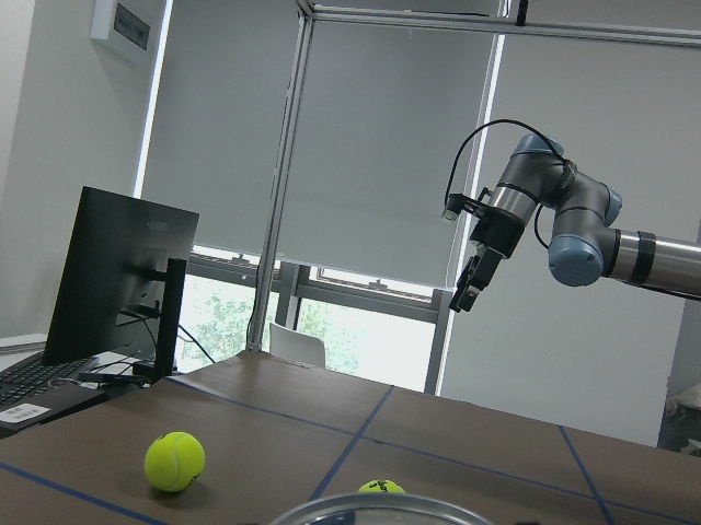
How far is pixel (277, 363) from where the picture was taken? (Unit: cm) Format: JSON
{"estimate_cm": 127.1}
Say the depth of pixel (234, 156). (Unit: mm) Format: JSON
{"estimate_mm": 2693}
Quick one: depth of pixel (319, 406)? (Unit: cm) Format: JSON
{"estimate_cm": 100.9}
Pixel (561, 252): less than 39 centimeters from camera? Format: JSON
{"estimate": false}
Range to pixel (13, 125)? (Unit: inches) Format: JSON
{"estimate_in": 76.3}
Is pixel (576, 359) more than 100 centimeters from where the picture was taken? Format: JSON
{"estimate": true}
